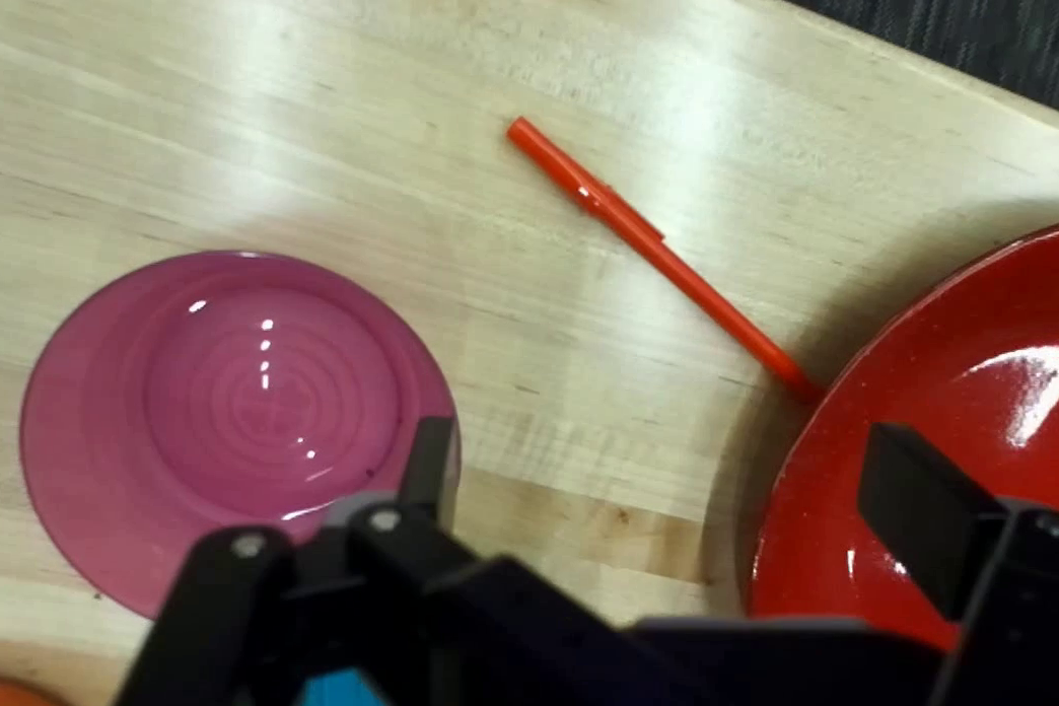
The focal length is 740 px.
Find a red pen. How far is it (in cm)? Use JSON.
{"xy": [654, 250], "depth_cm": 24.9}
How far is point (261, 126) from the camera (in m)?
0.23
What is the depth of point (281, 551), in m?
0.10
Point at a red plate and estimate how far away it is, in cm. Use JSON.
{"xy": [950, 334], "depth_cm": 25.9}
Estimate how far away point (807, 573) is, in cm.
28.5
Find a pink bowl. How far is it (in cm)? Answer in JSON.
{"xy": [270, 395], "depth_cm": 24.8}
